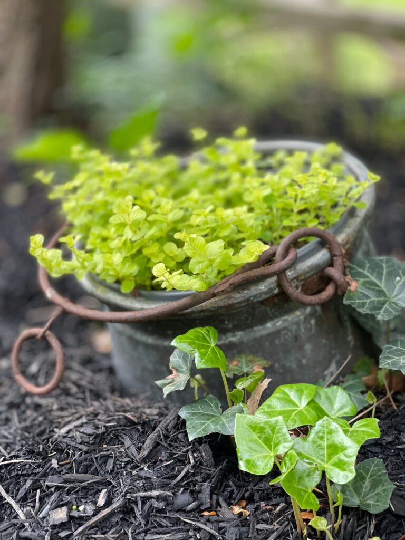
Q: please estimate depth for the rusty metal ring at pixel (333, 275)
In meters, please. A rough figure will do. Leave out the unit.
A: 0.67
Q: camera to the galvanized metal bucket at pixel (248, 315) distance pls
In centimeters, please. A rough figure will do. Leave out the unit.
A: 68
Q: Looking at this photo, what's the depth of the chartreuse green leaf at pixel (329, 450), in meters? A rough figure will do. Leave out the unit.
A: 0.59
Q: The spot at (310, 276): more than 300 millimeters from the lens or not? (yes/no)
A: yes
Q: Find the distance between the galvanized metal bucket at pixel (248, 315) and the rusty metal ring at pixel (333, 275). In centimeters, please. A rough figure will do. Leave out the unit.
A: 7
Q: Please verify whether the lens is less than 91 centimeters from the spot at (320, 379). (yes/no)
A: yes
